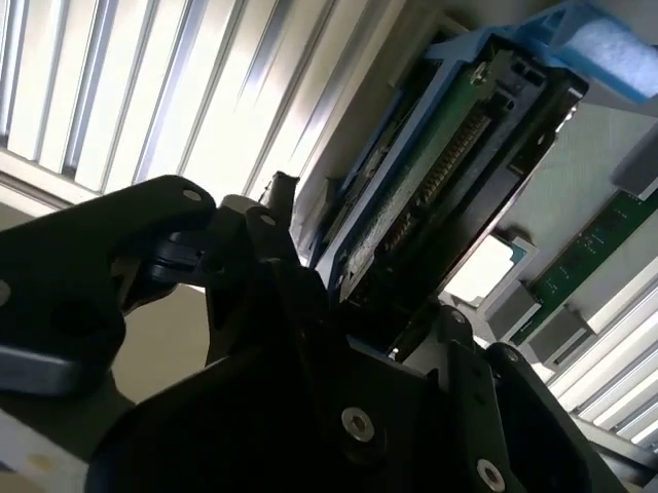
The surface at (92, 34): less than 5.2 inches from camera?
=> no
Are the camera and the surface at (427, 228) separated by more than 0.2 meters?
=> no
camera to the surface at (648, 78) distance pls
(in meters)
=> around 0.081 meters
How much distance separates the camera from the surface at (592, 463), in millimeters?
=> around 82 millimeters
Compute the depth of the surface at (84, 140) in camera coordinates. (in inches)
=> around 9.7 inches
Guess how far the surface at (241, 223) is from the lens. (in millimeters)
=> around 117 millimeters
